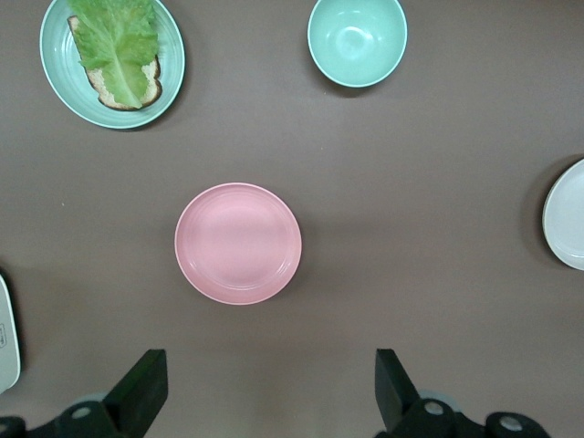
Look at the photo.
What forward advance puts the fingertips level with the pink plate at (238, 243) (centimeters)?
41.4 centimeters.
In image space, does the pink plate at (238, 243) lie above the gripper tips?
Yes.
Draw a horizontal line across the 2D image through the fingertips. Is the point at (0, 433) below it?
Yes.
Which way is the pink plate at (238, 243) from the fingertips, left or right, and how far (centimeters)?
Left 8.2 centimeters.
